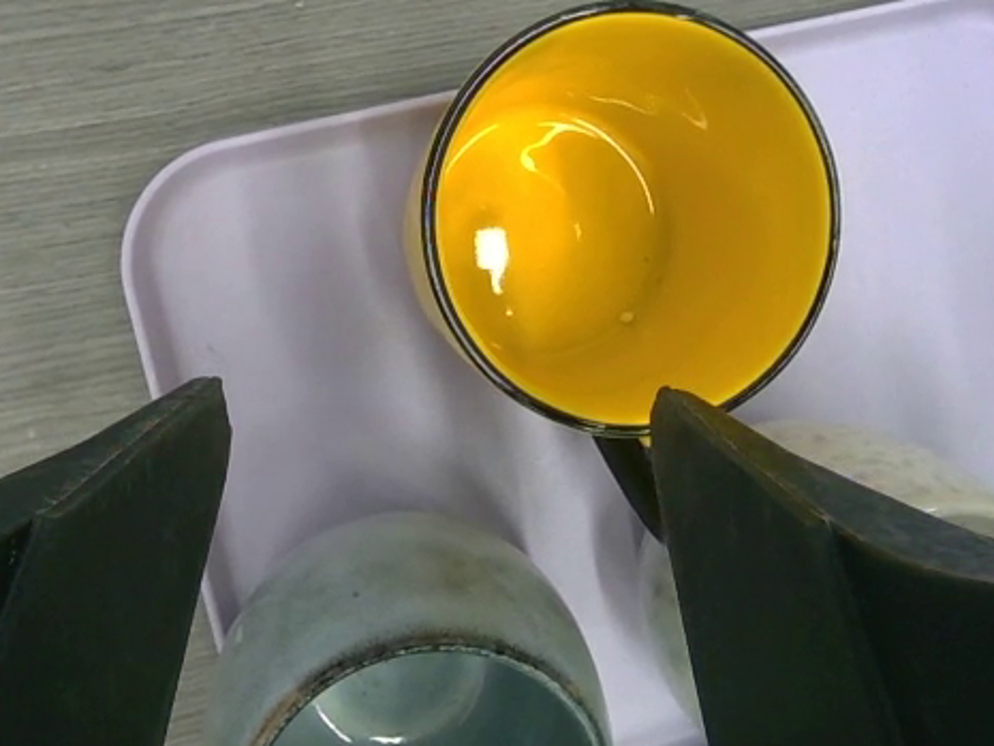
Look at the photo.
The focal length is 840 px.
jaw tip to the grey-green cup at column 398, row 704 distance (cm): 12.7
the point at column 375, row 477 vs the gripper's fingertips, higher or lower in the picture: lower
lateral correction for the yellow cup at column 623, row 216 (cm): right by 5.3
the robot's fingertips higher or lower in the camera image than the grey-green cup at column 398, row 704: higher
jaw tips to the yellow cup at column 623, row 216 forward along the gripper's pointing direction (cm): 9.5
